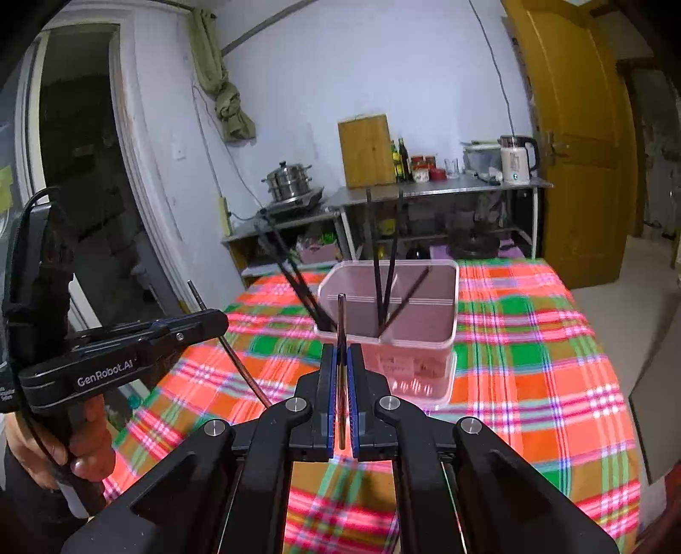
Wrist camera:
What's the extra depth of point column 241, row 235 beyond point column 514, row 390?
by 1157 mm
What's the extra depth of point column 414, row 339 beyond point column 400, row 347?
by 42 mm
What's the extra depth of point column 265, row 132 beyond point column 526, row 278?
by 1093 mm
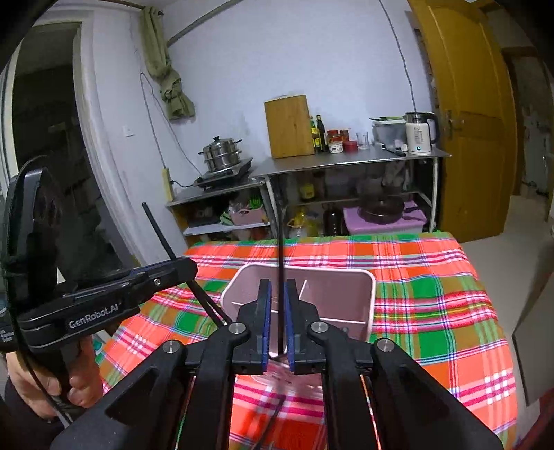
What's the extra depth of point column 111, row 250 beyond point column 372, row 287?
by 2074 mm
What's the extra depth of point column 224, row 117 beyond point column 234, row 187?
by 247 mm
